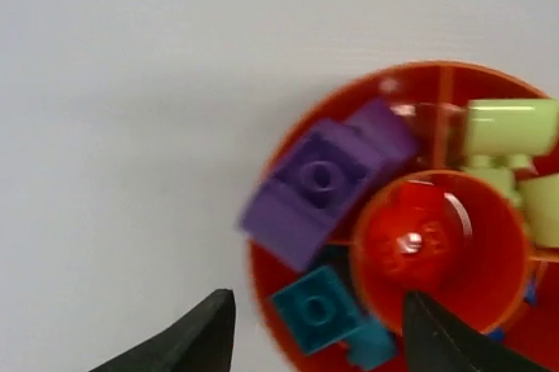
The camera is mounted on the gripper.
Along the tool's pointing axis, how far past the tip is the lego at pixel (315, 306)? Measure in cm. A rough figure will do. 4 cm.
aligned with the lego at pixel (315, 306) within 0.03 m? No.
